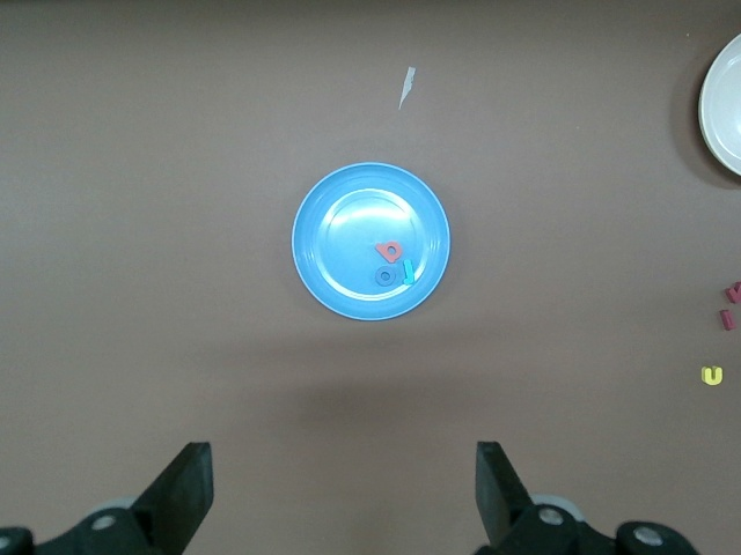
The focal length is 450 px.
How much do the fingers need to go left or right to get in line with the blue plate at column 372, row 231 in metres? Reply in plain English.

The lateral shift required before the jaws line up with the blue plate is 0.007m to the right.

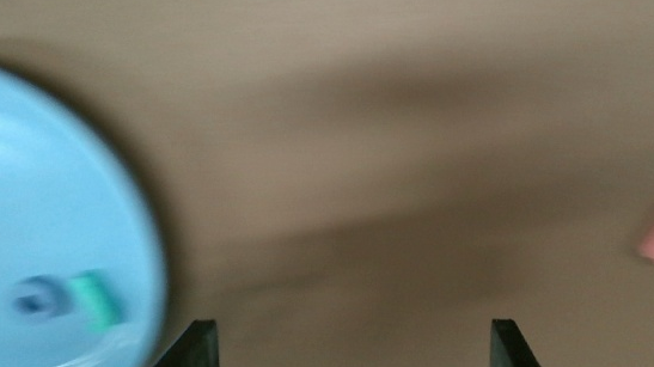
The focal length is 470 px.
How much do the fingers need to go left or right to get in line with the blue plate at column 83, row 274 in metres? Reply in plain English.

The lateral shift required before the jaws line up with the blue plate is 0.144m to the left.

